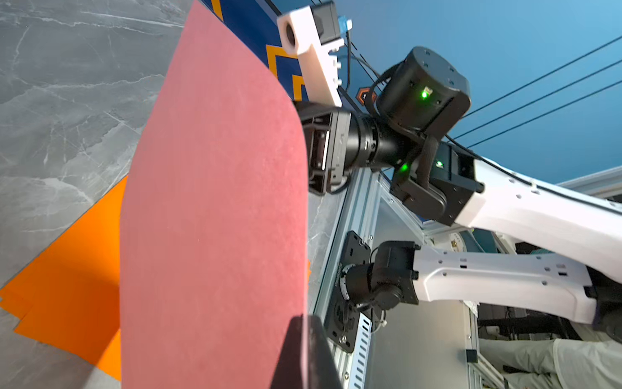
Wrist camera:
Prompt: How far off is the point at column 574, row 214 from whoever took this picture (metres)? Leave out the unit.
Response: 0.284

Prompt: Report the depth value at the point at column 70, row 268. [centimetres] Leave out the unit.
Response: 28.7

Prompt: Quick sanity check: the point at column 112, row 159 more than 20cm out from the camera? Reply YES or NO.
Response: YES

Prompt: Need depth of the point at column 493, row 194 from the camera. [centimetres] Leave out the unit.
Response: 29.1

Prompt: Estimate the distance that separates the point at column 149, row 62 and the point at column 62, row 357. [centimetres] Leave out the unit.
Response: 35.2

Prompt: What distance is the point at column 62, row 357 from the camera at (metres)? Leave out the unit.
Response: 0.270

